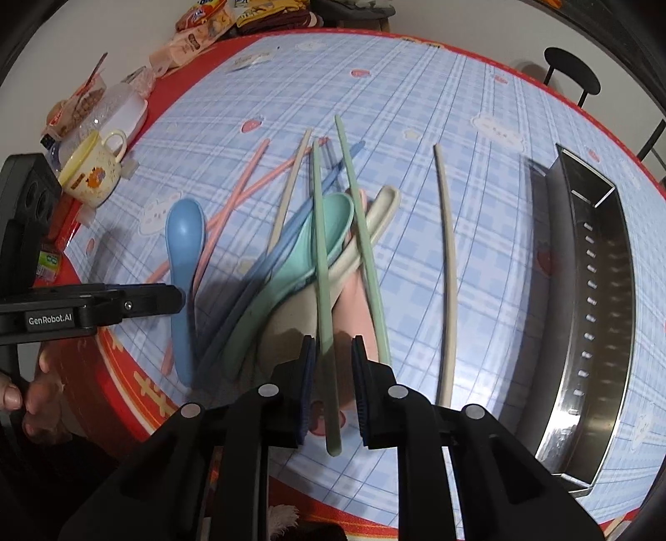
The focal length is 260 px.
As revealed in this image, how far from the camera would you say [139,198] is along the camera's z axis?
0.773 ft

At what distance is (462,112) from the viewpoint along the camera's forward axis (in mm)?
214

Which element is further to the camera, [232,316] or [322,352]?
[232,316]

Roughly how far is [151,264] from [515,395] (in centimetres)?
32.0

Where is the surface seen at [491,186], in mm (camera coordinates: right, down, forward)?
(138, -78, 180)

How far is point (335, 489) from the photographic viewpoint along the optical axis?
4.93 inches

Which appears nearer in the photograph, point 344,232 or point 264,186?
point 344,232

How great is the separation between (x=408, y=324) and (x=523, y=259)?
0.354 feet

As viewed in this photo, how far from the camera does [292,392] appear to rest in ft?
0.264

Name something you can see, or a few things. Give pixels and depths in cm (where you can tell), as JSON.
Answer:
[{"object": "long steel tray", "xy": [600, 316]}, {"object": "pale green chopstick", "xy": [322, 266], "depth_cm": 15.2}]

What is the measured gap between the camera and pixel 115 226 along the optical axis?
0.230 meters

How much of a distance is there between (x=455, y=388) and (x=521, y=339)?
6.1 centimetres

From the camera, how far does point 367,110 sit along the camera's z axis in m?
0.226

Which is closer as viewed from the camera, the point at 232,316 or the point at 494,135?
the point at 232,316

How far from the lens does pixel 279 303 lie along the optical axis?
0.507 feet

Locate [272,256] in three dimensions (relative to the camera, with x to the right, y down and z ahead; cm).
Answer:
(-4.0, -1.4, 16.9)

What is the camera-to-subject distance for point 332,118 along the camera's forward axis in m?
0.227

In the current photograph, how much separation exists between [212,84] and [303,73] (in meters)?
0.172
